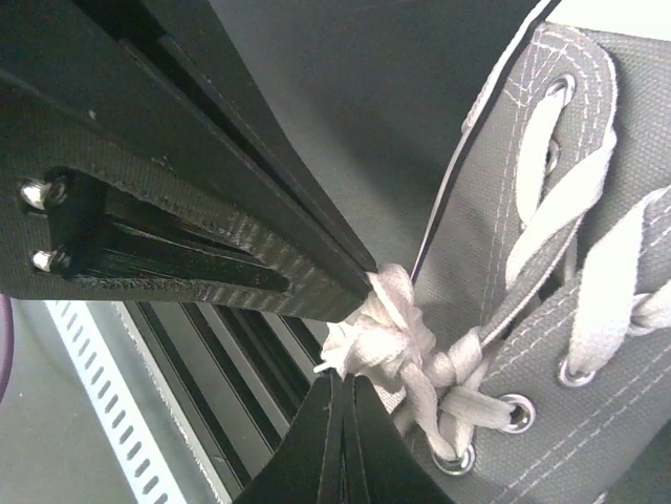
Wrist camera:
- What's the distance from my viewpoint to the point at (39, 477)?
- ~0.300 m
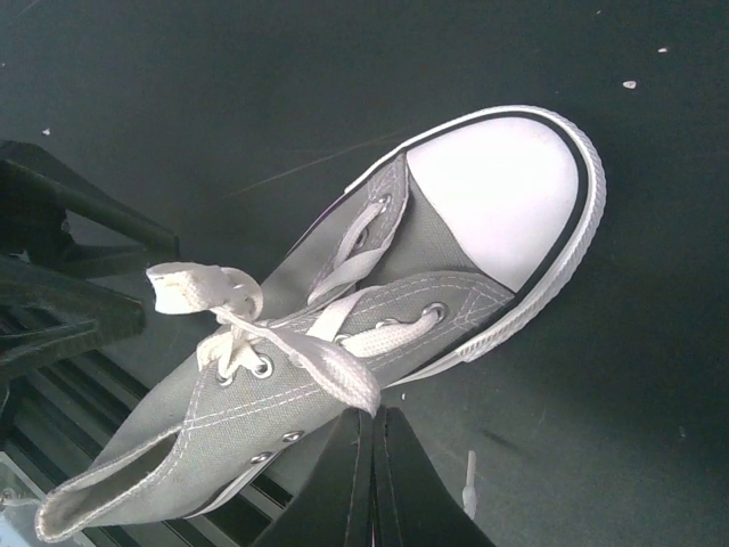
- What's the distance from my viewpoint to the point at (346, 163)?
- ~0.227 m
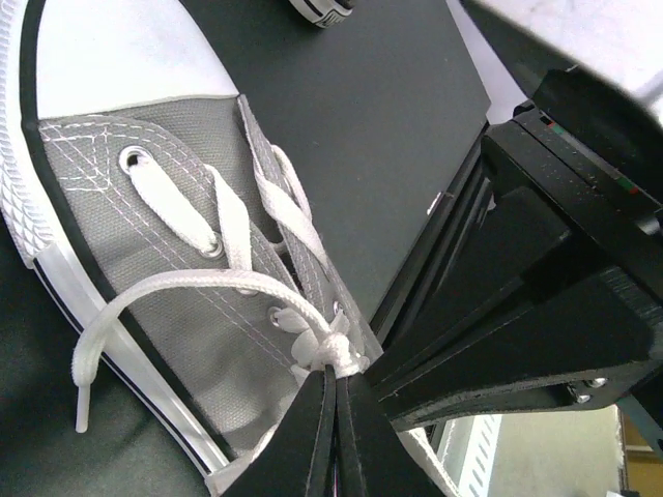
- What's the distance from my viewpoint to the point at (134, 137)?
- ~0.113 m
